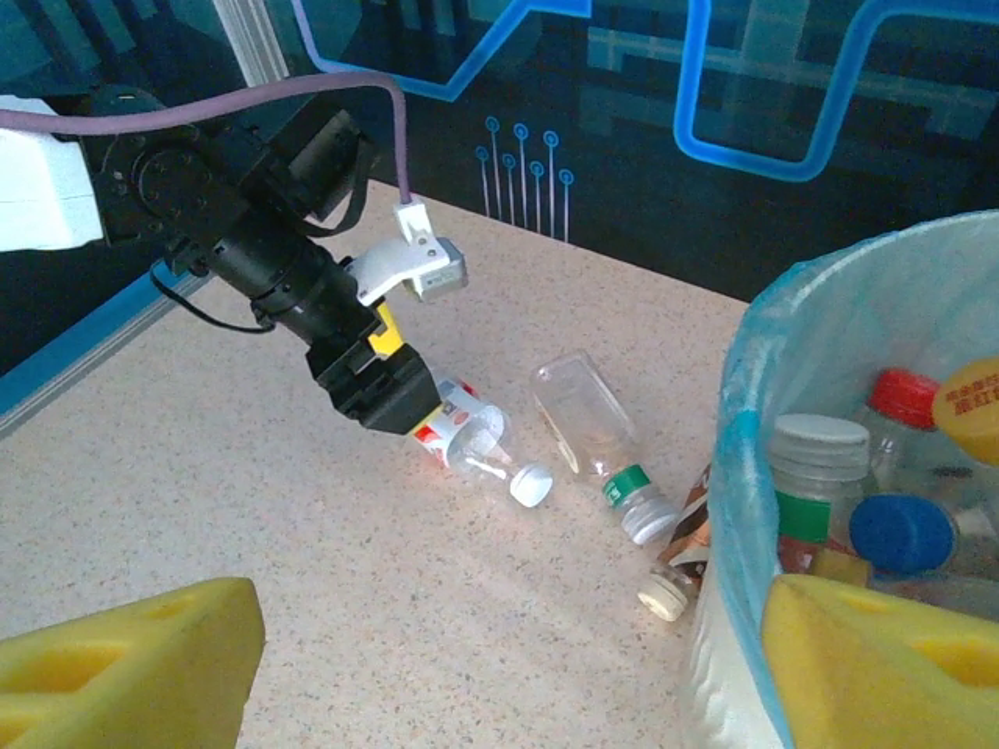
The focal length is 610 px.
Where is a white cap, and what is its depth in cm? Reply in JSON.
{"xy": [533, 482], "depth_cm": 47.0}
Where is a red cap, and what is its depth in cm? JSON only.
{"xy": [903, 394], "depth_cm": 27.9}
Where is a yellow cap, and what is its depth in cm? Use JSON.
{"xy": [965, 404], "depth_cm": 18.4}
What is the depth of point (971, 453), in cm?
18.5
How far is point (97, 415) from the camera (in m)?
0.613
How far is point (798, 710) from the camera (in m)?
0.084
